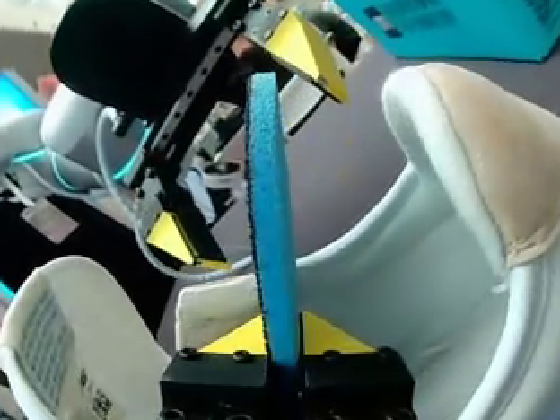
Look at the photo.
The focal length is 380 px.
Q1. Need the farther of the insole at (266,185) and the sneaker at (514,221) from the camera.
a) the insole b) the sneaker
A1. a) the insole

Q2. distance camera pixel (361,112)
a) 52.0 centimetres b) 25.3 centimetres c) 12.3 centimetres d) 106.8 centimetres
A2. a) 52.0 centimetres

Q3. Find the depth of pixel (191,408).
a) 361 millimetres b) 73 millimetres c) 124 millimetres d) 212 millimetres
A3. b) 73 millimetres

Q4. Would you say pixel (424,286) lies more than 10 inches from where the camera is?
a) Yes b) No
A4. b) No

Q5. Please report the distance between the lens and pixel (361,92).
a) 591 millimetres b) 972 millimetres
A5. a) 591 millimetres

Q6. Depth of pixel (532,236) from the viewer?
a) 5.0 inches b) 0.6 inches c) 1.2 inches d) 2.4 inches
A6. d) 2.4 inches

